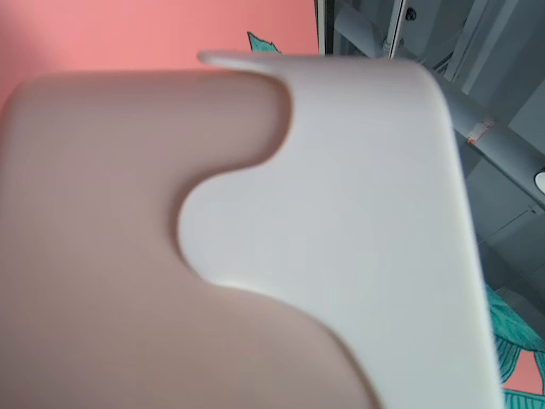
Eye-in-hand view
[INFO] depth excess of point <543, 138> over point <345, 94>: 116in
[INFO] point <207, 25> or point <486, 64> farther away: point <486, 64>
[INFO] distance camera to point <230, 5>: 20in
